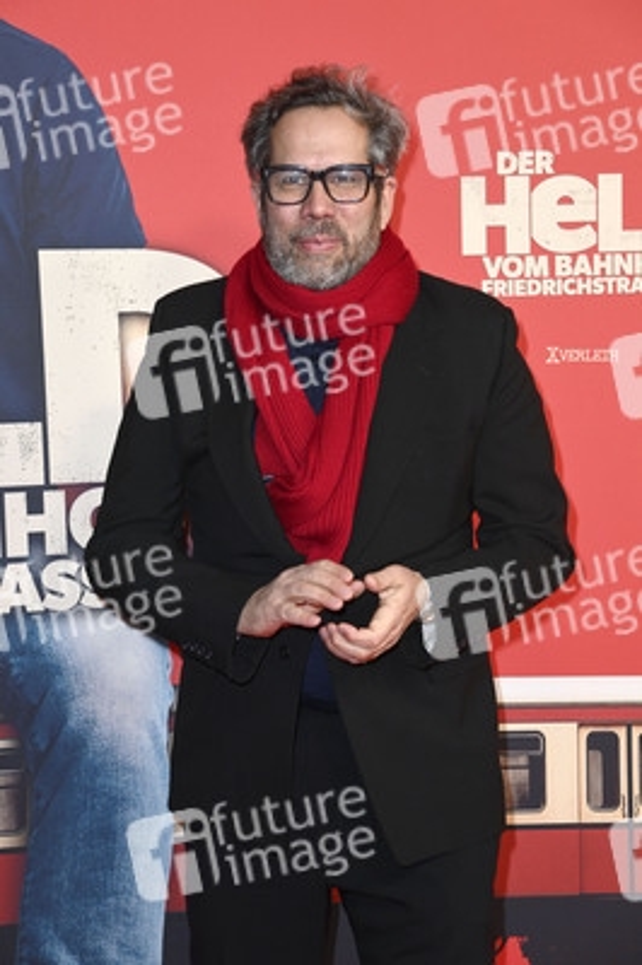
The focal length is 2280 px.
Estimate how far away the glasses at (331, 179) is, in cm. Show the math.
Opposite edges: (262, 182), (384, 179)
True size: about 15.6 cm
Size in pixels = sqrt((384 - 262)^2 + (182 - 179)^2) = 122 px
Distance = focal length * true size / size in pixels = 2280 * 15.6 / 122 = 291.5 cm
